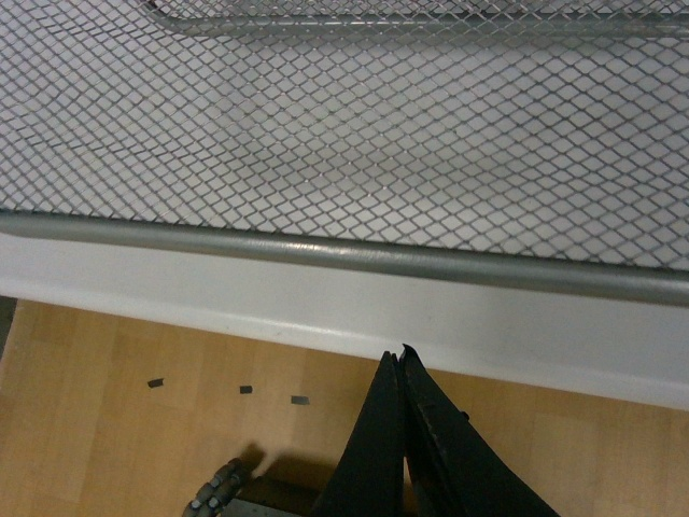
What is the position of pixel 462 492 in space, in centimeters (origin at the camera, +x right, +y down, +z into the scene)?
(1.7, 3.3, 6.1)

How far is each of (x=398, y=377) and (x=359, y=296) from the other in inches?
4.01

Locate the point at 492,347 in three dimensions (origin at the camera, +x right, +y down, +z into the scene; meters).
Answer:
(0.061, 0.034, 0.176)

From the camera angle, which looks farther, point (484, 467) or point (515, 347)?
point (515, 347)

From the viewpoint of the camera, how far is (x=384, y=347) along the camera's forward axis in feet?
0.606

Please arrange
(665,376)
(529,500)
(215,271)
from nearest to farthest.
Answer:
(529,500)
(665,376)
(215,271)

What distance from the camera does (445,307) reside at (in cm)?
18.1

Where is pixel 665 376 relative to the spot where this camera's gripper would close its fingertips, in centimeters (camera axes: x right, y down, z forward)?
(11.5, 2.1, 6.3)

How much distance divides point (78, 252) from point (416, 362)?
0.666 ft

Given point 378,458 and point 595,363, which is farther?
point 595,363

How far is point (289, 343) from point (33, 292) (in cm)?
14.6

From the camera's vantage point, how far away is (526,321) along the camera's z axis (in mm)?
174

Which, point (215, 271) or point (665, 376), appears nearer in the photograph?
point (665, 376)

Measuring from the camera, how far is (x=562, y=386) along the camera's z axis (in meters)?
0.170

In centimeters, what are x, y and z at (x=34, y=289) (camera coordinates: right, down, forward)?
(-16.5, 1.4, 22.6)

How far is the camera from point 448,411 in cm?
7.8

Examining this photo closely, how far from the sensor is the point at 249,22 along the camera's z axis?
0.699 feet

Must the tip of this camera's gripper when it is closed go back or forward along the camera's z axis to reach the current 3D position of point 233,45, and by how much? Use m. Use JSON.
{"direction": "forward", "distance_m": 0.113}

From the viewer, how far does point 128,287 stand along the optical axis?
21.4 centimetres

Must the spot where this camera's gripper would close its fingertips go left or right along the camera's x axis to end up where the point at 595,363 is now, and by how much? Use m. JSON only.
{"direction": "right", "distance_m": 0.091}

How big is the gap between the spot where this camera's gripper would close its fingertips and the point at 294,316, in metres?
0.100

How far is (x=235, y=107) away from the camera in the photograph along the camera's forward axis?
21.0 centimetres

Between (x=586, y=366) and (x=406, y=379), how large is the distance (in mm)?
117

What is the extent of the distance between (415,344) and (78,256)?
6.98 inches

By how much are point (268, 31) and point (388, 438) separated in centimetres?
20.5

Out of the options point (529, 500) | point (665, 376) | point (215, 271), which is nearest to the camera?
point (529, 500)

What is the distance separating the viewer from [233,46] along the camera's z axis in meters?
0.214
